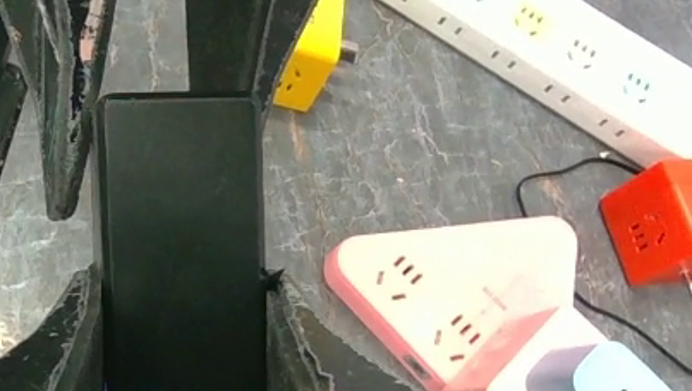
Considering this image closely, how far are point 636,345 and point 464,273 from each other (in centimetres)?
13.8

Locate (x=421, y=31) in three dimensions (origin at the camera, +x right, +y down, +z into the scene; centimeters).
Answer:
(4.9, -11.3, 53.4)

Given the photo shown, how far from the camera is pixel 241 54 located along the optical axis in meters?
0.165

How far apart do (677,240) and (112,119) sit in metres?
0.409

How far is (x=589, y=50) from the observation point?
538mm

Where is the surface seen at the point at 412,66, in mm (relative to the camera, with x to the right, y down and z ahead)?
(42, -87, 516)

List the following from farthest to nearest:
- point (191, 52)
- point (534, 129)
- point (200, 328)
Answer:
point (534, 129) → point (191, 52) → point (200, 328)

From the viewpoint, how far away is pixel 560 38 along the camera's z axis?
1.751 feet

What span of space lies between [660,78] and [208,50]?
44.0 centimetres

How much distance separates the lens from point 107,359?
4.04 inches

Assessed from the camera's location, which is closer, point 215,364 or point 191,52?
point 215,364

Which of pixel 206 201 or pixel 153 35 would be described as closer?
pixel 206 201

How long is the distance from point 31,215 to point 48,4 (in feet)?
0.817

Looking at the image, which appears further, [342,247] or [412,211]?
[412,211]

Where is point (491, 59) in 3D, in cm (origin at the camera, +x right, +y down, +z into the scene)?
(9.5, -9.2, 52.8)

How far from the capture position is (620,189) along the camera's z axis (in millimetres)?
500

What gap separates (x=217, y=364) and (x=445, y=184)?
365 mm

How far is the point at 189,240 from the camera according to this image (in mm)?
128

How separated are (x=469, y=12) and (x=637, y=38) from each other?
126 mm

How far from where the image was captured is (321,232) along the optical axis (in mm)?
434

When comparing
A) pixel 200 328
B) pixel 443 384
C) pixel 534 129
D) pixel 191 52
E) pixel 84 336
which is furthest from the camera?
pixel 534 129

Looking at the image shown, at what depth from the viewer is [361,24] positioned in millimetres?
517

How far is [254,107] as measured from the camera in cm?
13.3
